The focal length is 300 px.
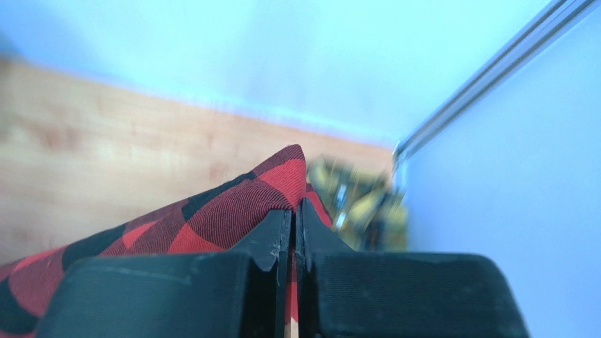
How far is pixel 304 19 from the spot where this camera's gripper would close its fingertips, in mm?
378

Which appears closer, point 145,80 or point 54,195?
point 54,195

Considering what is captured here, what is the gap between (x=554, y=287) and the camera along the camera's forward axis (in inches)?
13.20

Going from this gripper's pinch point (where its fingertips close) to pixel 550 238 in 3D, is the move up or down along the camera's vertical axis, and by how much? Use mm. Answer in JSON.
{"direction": "down", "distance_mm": 65}

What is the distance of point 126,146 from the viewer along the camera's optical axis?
0.569 meters

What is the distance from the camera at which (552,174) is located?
1.180 feet

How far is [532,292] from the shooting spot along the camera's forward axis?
1.170ft

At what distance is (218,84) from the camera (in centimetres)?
61.2

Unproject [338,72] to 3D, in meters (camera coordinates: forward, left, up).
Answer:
(0.535, -0.074, 0.168)

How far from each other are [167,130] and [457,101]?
0.546 m

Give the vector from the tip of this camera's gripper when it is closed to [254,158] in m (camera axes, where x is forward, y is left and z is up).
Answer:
(0.456, 0.084, 0.035)

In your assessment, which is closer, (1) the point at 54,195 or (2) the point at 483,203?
(2) the point at 483,203

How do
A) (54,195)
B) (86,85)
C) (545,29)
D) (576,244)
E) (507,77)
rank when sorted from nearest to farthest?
(576,244), (545,29), (507,77), (54,195), (86,85)

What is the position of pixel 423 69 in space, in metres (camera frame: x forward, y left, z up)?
(0.497, -0.210, 0.163)

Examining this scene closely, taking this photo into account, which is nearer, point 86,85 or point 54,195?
point 54,195

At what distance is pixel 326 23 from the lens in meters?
0.446

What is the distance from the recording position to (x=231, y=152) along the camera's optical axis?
1.973 ft

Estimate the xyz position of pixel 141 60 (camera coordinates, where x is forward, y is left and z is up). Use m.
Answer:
(0.586, 0.304, 0.209)

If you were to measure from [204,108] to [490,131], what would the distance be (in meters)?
0.522

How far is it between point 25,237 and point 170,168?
0.799ft

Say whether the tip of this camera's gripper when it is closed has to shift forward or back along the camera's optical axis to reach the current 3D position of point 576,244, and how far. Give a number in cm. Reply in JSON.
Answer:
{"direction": "forward", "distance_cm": 17.1}

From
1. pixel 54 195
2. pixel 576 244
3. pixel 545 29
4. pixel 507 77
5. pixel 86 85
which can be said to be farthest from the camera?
pixel 86 85

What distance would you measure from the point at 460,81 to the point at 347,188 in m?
0.268

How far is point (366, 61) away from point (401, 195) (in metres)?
0.271

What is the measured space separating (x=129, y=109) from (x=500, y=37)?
648 millimetres

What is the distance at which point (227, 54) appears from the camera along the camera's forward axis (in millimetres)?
536

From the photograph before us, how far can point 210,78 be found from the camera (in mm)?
601
